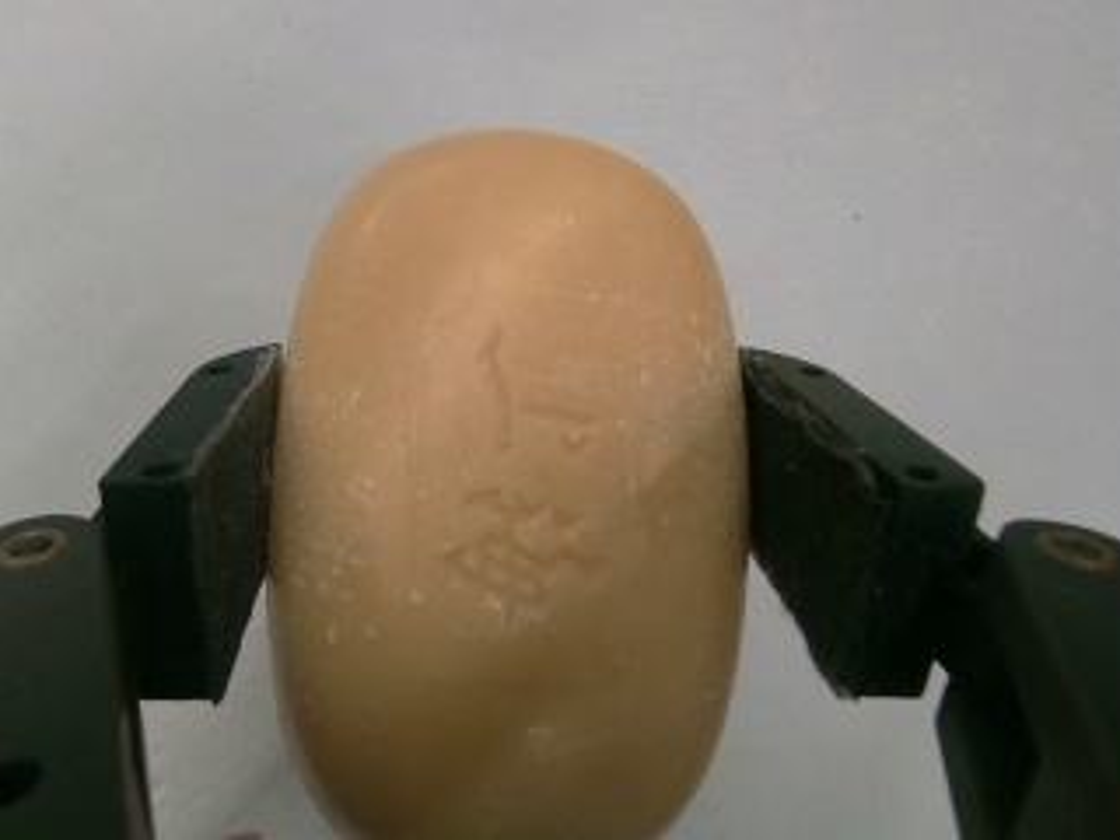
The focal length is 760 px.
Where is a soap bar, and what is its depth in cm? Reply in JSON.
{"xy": [505, 551], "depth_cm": 7.6}
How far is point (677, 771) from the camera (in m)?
0.079
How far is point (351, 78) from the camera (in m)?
0.179
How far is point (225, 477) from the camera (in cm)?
7.8
